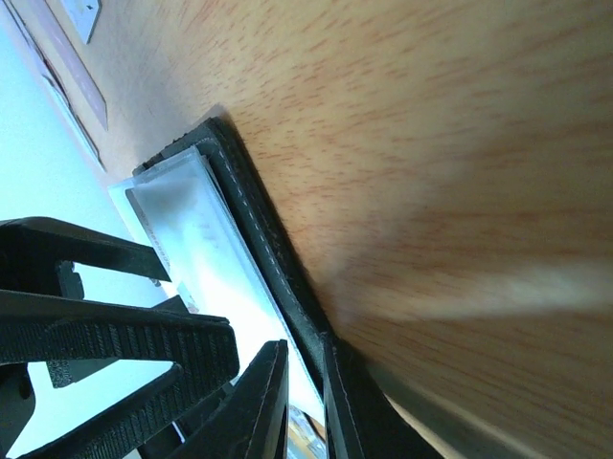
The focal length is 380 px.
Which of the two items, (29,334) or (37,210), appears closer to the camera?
(29,334)

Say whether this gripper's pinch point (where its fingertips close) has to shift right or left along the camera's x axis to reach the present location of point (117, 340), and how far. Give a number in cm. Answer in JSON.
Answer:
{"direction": "left", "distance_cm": 4.2}

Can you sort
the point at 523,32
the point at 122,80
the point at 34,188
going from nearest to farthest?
the point at 523,32
the point at 122,80
the point at 34,188

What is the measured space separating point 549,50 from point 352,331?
0.221ft

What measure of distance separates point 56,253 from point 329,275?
0.115 meters

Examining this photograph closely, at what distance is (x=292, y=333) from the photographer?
10.0 cm

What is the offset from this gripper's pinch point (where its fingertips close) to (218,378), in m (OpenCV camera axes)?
(-0.022, 0.005, 0.000)

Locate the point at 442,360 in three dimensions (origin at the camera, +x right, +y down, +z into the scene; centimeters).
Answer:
(2.3, 2.2, 6.1)

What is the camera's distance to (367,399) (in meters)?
0.064

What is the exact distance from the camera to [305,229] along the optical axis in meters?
0.077

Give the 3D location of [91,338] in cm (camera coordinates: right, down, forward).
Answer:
(-4.6, 2.4, 8.1)

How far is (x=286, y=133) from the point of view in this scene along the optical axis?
6.3 cm

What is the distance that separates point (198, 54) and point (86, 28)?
0.296 ft

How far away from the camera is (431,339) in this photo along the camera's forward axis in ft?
0.198

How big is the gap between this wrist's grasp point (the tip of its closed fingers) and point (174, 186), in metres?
0.063

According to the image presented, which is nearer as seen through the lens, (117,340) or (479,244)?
(479,244)

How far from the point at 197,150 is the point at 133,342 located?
0.155 ft

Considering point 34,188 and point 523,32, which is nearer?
point 523,32

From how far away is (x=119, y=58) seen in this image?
124 millimetres

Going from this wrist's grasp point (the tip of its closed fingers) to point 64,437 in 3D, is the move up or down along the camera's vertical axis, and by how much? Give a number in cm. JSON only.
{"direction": "down", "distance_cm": 1.8}

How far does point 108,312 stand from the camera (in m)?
0.085

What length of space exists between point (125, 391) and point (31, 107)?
21.83 inches

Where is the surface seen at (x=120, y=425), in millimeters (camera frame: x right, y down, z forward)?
(-44, 47, 89)

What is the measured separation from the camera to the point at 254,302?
0.363ft

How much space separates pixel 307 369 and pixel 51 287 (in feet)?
0.344

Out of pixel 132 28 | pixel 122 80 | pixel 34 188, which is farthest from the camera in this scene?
pixel 34 188

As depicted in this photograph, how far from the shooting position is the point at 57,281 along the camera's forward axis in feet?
0.463
